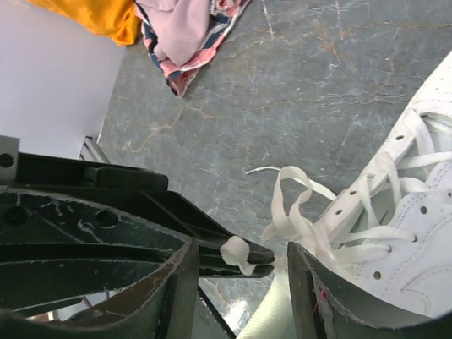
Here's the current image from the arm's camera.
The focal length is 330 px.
1. Relative to the shoe @ x=422, y=232, is steering to the right a move toward or away from it?
toward
2. Bucketing x into two bins where bin 0 is the left half, which does the shoe @ x=422, y=232 fall in, column 1 or column 0?
column 1
